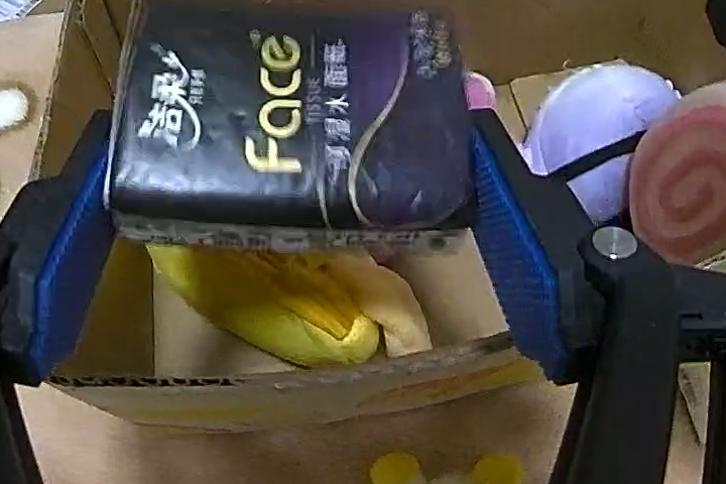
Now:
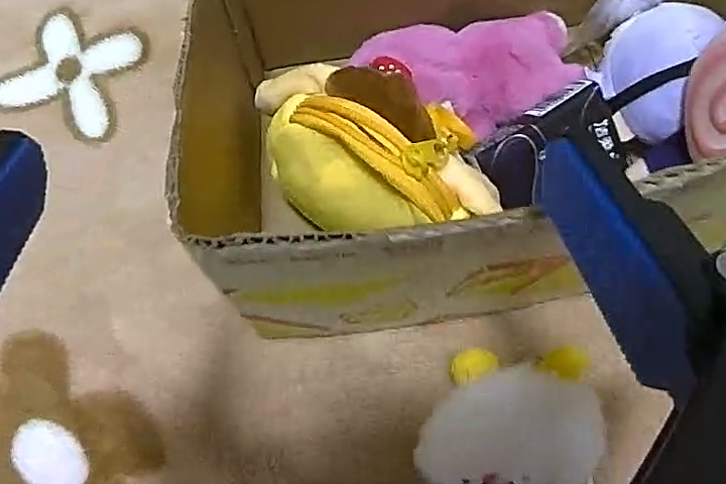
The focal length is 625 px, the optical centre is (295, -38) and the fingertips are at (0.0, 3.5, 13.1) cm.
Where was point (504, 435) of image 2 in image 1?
out of view
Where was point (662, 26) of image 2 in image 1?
[599, 92]
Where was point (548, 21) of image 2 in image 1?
[473, 83]
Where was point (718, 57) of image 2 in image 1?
[670, 137]
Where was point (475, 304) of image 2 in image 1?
[392, 406]
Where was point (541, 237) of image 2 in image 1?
[465, 365]
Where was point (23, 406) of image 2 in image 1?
out of view
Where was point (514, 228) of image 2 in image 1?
[425, 361]
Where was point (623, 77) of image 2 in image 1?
[557, 152]
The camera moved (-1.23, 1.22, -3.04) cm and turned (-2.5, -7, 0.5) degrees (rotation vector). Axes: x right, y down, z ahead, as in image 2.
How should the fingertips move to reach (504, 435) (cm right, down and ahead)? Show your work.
Match in image 1: out of view, so can't triangulate
Depth by eye ~ 14.0 cm
Right of the camera ~ 6.3 cm
Down from the camera ~ 14.3 cm
Offset = (right, down, depth) - fingertips = (6.3, 14.3, 14.0) - (0.0, 3.5, 13.1) = (6.3, 10.8, 0.9) cm
Between the fingers? no
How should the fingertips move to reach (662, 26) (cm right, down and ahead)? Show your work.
Match in image 1: (599, 92)
Lens distortion: too large to triangulate
Depth by eye ~ 23.3 cm
Right of the camera ~ 15.8 cm
Down from the camera ~ 2.8 cm
Offset = (right, down, depth) - fingertips = (15.8, 2.8, 23.3) - (0.0, 3.5, 13.1) = (15.8, -0.7, 10.2) cm
Between the fingers? no
